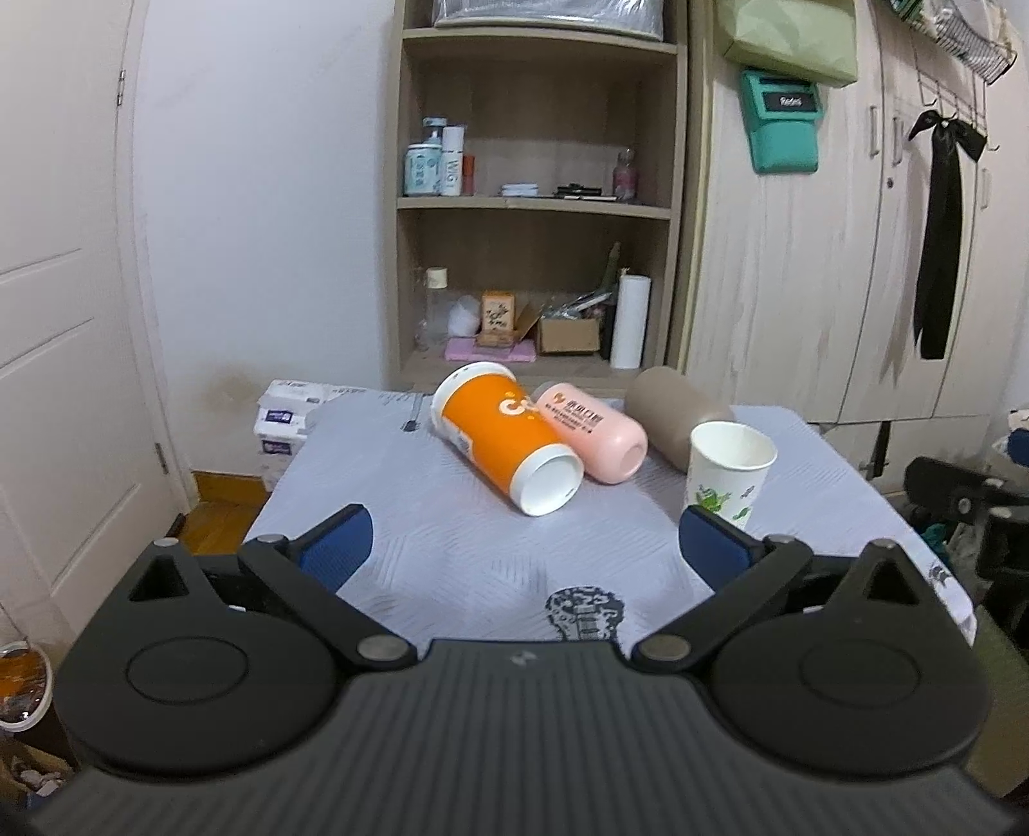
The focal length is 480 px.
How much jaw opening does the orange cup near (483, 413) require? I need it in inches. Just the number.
2.7
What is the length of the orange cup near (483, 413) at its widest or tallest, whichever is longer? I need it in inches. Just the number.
6.0
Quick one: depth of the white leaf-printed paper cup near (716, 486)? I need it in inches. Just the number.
12.4
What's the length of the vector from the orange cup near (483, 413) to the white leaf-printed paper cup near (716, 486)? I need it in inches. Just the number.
7.6
